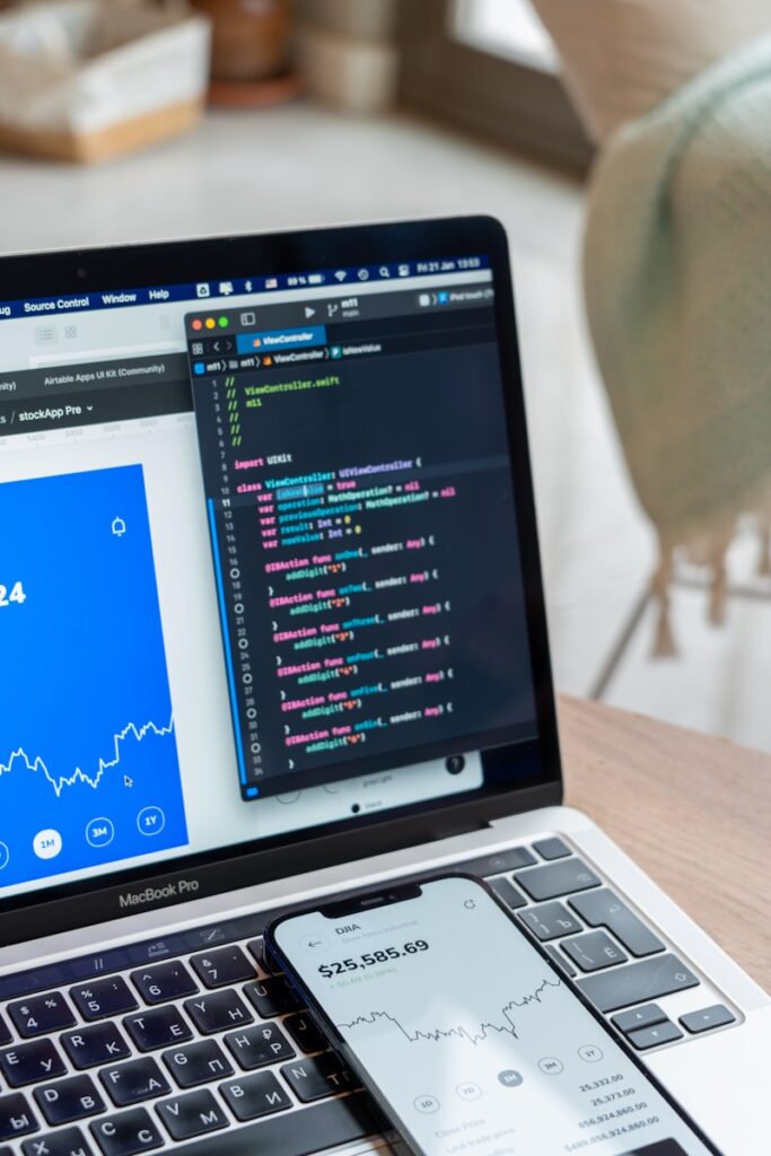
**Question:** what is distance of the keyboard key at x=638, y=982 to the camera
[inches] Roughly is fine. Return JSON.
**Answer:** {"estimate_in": 28}

